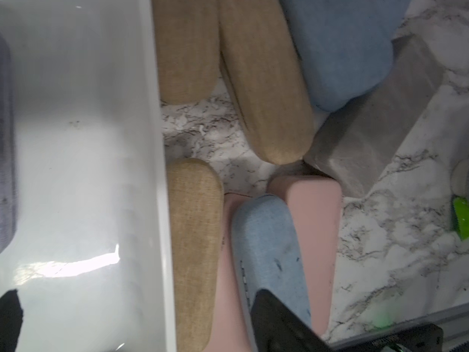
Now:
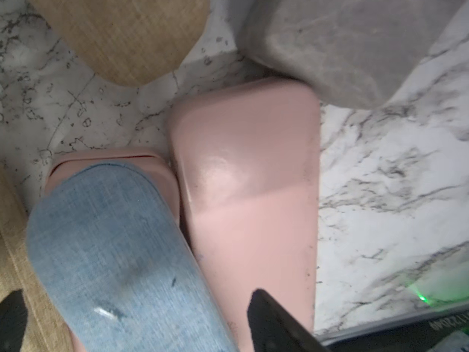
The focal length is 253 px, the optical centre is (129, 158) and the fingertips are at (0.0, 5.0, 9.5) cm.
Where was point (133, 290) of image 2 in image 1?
[286, 257]
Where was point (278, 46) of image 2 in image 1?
[333, 163]
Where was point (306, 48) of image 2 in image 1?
[342, 167]
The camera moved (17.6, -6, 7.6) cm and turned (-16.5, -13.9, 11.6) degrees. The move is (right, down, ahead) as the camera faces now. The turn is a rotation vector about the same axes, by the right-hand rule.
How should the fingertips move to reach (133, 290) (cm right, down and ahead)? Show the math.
In image 1: (286, 257)
Lens distortion: small
Without the rotation = (286, 257) rotated by (16.5, 13.9, -11.6) degrees = (388, 147)
Shift in x = 388 - 133 = 255 px
Pixels from centre = 388 - 129 = 259 px
Depth = (focal length × move right - pixels from centre × move ahead) / shift = (253 × 17.6 - 259 × 7.6) / 255 = (4452.8 - 1968.4) / 255 = 2484.4 / 255 = 9.7 cm
Right of the camera ≈ 0.1 cm
Down from the camera ≈ 4.8 cm
Offset = (right, down, depth) - fingertips = (0.1, 4.8, 9.7) - (0.0, 5.0, 9.5) = (0.1, -0.2, 0.2) cm
Would the fingertips close on that exact spot? yes
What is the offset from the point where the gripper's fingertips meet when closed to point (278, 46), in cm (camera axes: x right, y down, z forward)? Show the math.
In image 1: (333, 163)
Lens distortion: small
Without the rotation = (333, 163) rotated by (16.5, 13.9, -11.6) degrees = (471, 12)
Shift in x = 471 - 278 = 193 px
Pixels from centre = 471 - 129 = 342 px
Depth = (focal length × move right - pixels from centre × move ahead) / shift = (253 × 17.6 - 342 × 7.6) / 193 = (4452.8 - 2599.2) / 193 = 1853.6 / 193 = 9.6 cm
Right of the camera ≈ 5.7 cm
Down from the camera ≈ -4.0 cm
Offset = (right, down, depth) - fingertips = (5.7, -4.0, 9.6) - (0.0, 5.0, 9.5) = (5.7, -9.0, 0.1) cm
Would the fingertips close on that exact spot? no
